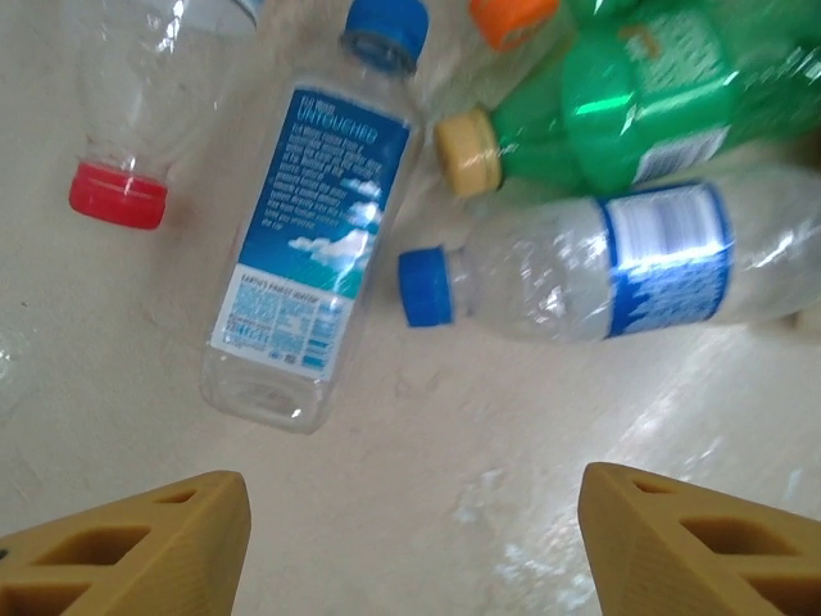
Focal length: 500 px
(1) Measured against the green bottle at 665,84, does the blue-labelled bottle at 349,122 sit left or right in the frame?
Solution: left
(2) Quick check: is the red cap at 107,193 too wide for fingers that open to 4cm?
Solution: no
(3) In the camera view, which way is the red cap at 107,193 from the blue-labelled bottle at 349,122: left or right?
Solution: left
